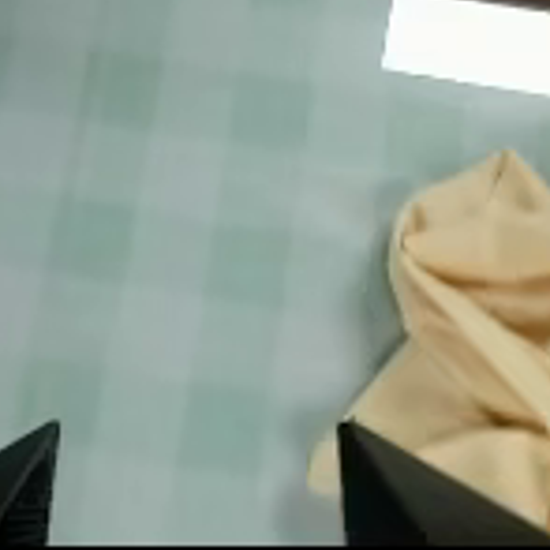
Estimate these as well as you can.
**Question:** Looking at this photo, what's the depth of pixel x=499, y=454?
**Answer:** Around 41.2 cm

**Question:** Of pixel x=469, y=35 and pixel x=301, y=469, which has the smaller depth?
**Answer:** Pixel x=301, y=469

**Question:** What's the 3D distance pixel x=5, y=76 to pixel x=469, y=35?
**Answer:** Around 24.6 cm

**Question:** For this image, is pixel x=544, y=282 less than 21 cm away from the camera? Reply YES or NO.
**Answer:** NO

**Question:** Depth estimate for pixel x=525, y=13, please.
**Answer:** Around 47.6 cm

